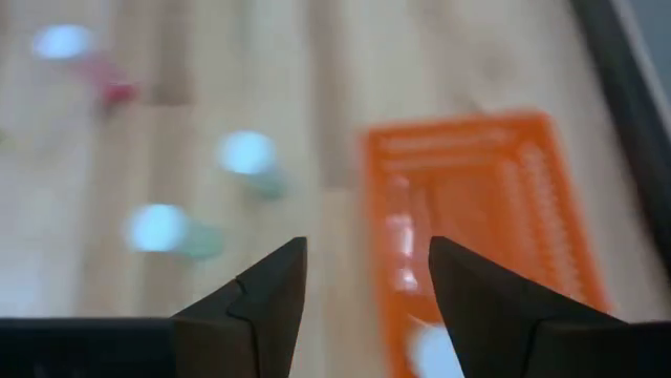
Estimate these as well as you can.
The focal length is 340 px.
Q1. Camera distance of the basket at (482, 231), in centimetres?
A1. 23.2 centimetres

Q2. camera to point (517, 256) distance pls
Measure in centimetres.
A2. 22.5 centimetres

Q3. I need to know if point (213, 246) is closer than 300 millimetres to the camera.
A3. yes

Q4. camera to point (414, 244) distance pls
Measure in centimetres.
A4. 23.2 centimetres

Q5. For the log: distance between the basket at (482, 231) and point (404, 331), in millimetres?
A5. 98 millimetres

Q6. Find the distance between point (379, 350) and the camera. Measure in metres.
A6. 0.217 metres

